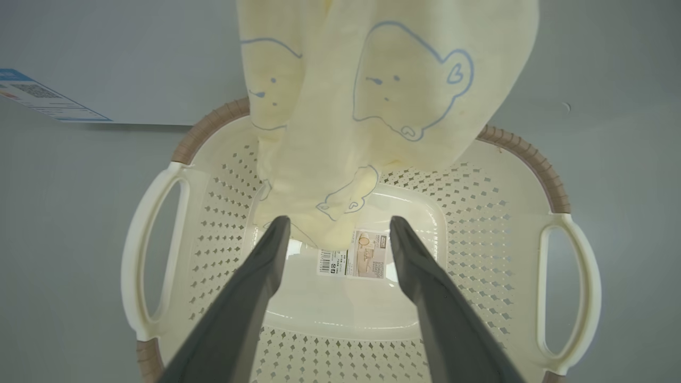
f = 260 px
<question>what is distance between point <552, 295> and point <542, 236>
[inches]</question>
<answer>10.8 in</answer>
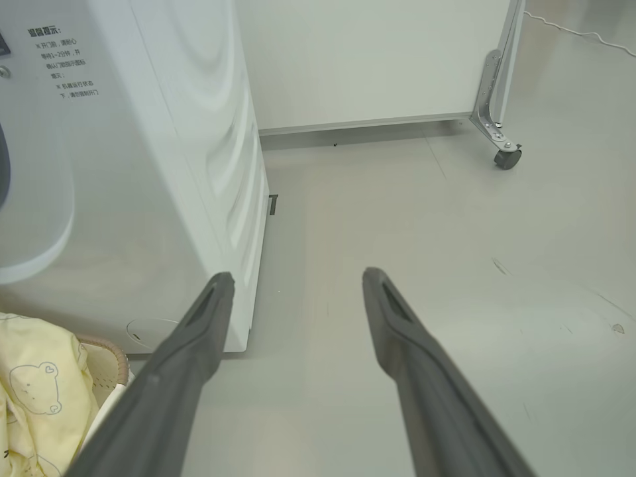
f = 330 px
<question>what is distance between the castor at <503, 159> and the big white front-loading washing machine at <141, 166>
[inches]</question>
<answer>34.7 in</answer>
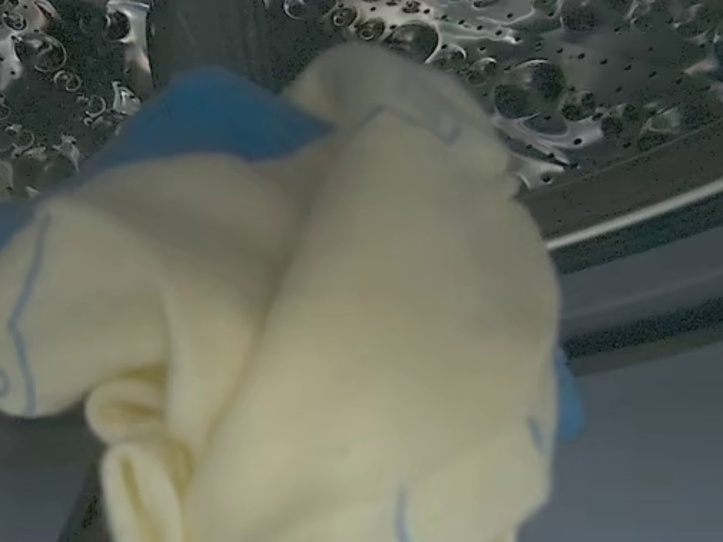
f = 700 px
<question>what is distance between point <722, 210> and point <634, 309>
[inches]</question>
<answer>1.0 in</answer>
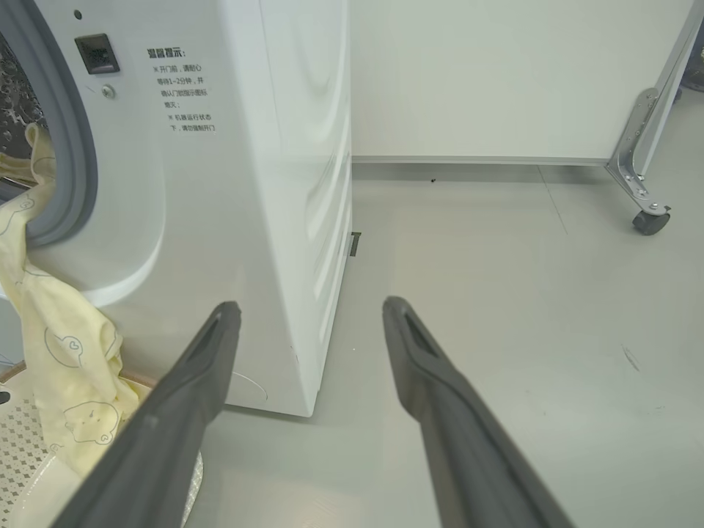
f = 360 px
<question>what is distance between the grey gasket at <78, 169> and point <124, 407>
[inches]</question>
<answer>11.9 in</answer>
